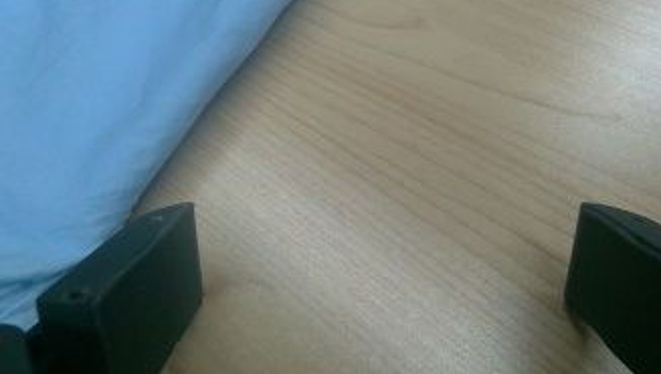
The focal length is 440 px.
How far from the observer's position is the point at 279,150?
11.9 centimetres

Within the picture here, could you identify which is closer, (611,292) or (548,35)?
(611,292)

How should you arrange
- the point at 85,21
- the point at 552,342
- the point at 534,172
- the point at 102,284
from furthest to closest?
the point at 85,21 → the point at 534,172 → the point at 552,342 → the point at 102,284

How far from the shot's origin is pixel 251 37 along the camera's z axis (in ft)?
0.401

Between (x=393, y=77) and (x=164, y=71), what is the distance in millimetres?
63

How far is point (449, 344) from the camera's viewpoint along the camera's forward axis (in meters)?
0.093

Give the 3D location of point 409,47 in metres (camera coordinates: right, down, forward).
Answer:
(0.025, -0.043, 0.137)

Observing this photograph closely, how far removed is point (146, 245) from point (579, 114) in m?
0.116

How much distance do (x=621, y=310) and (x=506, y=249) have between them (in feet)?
0.111

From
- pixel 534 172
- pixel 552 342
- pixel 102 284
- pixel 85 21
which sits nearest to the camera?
pixel 102 284

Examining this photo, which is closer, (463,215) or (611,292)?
(611,292)

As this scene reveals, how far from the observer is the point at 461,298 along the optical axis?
0.098m

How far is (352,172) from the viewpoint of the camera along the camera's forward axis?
0.115 m

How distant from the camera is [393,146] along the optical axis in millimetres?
119

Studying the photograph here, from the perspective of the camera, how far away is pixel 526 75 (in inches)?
5.11

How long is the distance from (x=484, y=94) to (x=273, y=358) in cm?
9.2

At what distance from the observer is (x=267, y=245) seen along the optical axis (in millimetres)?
106

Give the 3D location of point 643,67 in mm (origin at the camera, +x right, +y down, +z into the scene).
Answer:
(95, -36, 130)

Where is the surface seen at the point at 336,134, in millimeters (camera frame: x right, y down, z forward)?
(2, -14, 121)

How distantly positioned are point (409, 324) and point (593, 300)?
1.44 inches

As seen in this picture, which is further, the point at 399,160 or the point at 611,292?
the point at 399,160

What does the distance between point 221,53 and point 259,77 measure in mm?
18

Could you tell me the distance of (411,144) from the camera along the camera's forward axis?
0.390 ft
